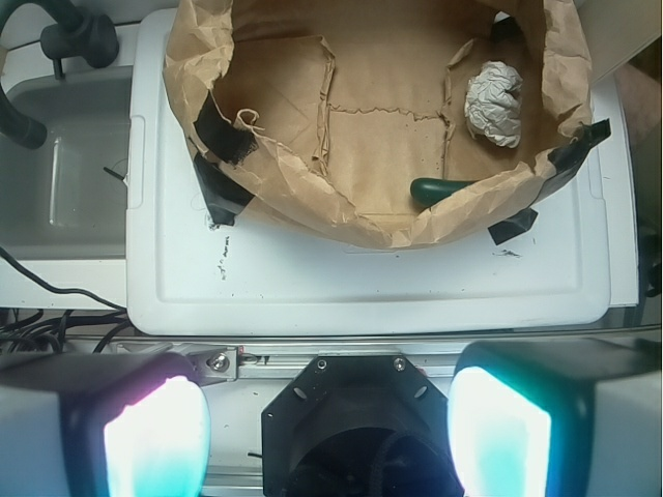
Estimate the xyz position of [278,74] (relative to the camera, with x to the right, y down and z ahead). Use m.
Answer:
(-0.033, -0.159, 0.297)

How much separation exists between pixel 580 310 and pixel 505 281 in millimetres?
71

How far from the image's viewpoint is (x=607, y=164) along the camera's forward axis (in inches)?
11.36

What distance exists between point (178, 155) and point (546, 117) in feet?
0.932

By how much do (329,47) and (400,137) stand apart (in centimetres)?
10.3

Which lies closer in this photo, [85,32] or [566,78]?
[566,78]

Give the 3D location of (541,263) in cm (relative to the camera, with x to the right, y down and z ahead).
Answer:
(19.3, 0.9, 28.2)

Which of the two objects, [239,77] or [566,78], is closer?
[566,78]

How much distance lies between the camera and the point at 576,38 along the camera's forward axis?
0.186 metres

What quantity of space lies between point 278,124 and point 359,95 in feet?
0.251

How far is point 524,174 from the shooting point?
168 millimetres

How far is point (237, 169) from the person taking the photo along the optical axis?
0.178 m

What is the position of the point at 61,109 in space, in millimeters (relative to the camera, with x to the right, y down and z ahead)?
(-270, -154, 341)

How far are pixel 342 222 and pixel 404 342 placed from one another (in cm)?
16.0

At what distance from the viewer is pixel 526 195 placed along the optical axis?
0.178 metres

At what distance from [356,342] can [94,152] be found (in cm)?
33.4

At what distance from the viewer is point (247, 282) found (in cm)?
29.1

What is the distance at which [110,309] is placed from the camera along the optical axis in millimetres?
300

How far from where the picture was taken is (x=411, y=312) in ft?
0.927

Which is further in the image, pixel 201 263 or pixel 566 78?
pixel 201 263

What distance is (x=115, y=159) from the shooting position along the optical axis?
35.2cm
